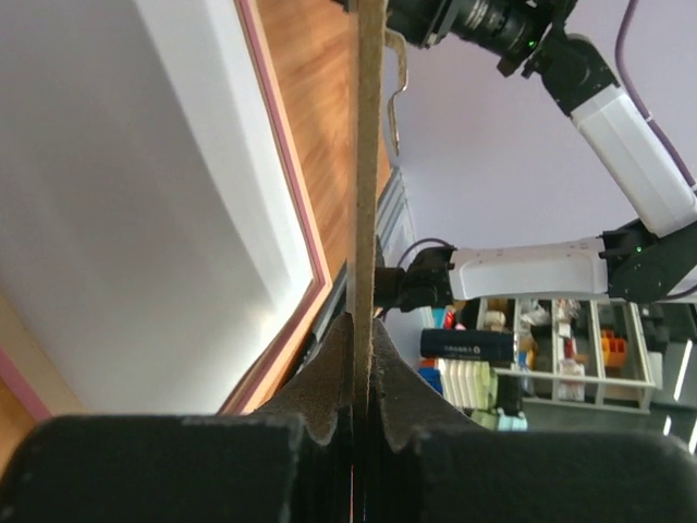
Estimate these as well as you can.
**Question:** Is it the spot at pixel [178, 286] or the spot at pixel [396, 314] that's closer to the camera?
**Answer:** the spot at pixel [178, 286]

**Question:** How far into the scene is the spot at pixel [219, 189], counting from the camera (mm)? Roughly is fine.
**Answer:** 421 mm

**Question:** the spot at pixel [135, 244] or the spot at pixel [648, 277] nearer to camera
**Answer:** the spot at pixel [135, 244]

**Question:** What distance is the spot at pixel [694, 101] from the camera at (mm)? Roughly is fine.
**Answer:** 705 mm

